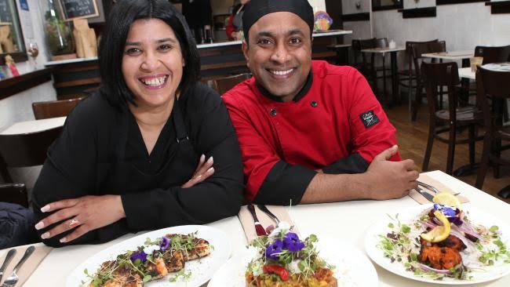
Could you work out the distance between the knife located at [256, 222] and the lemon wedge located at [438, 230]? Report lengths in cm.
39 centimeters.

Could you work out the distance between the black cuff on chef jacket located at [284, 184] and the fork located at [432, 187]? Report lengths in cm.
34 centimeters.

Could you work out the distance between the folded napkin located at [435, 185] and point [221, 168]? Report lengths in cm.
49 centimeters.

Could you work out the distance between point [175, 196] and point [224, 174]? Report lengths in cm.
13 centimeters.

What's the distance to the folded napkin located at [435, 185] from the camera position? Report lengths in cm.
147 centimeters.

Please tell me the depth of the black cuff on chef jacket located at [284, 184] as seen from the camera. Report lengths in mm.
1467 millimeters.

